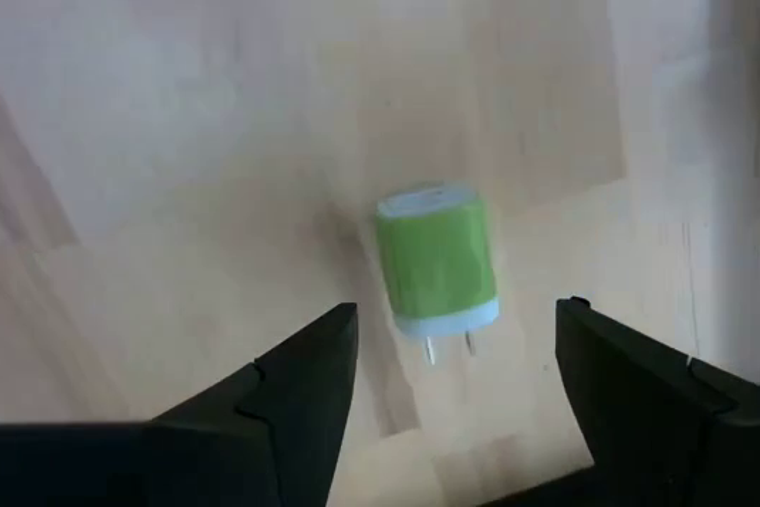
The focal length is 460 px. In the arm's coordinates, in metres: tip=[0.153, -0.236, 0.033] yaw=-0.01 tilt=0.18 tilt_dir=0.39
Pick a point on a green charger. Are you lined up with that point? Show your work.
Green charger: at (436, 262)
Spot straight below the gripper: (446, 292)
Offset right in the picture ≈ -0.003 m
Offset up in the picture ≈ 0.009 m
Picture right, in the arm's axes = (cos(yaw), sin(yaw)) = (cos(-0.01), sin(-0.01)) = (1.000, -0.010)
Picture up, in the arm's axes = (-sin(yaw), cos(yaw)) = (0.010, 1.000)
Move = offset right * picture right + offset up * picture up = -0.003 * (1.000, -0.010) + 0.009 * (0.010, 1.000) = (-0.003, 0.009) m
Target = tip + move = (0.153, -0.236) + (-0.003, 0.009) = (0.150, -0.227) m
Length of the move = sqrt((-0.003)^2 + 0.009^2) = 0.009 m
Lined up (within 0.02 m)? 0.009 < 0.02, so yes
